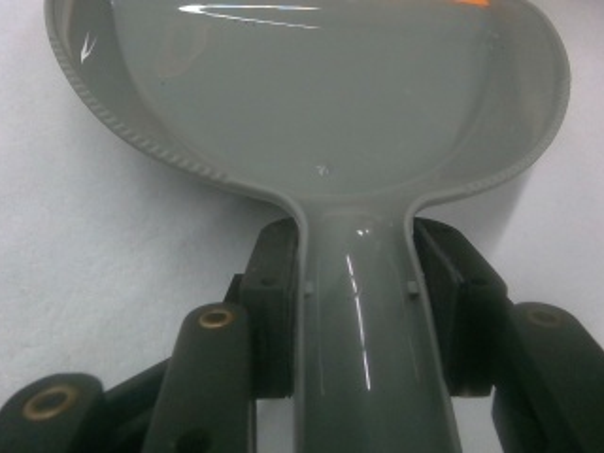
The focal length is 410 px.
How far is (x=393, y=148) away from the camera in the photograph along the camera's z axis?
0.464 feet

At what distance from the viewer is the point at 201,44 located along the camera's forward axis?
0.158 m

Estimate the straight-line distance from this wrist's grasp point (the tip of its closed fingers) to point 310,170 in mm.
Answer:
31

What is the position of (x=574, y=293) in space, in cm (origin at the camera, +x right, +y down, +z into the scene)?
(10.0, 2.5, 14.6)

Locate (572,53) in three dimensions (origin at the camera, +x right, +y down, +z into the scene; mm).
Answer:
(139, -89, 203)

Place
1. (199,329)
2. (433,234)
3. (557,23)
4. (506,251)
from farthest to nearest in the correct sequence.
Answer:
(557,23) → (506,251) → (433,234) → (199,329)

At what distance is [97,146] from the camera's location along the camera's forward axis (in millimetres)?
147

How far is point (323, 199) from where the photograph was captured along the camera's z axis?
0.116 m

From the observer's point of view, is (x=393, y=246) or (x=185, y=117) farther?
(x=185, y=117)

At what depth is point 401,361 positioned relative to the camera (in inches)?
2.98

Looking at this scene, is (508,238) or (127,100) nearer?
(127,100)

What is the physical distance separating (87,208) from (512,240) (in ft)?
0.494

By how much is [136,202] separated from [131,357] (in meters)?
0.050

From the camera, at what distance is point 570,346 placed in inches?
2.37

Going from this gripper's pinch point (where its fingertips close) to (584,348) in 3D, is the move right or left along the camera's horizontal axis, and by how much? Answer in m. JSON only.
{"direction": "right", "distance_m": 0.029}

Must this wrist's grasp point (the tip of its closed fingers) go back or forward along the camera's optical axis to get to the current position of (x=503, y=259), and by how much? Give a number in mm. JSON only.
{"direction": "forward", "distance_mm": 34}

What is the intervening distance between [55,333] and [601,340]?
17.7cm

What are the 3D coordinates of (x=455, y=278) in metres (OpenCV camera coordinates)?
(0.029, 0.010, 0.076)

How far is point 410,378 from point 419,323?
11mm

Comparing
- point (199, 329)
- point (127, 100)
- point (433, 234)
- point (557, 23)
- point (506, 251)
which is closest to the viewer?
point (199, 329)

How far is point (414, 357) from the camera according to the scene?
76mm

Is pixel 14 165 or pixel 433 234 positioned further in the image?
pixel 14 165

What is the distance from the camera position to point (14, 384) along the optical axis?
112 mm

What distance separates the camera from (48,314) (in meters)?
0.121

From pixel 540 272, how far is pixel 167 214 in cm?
13.5

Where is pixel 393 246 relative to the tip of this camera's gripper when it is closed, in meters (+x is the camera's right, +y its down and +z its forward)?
(0.007, -0.003, -0.019)

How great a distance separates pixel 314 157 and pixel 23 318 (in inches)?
3.84
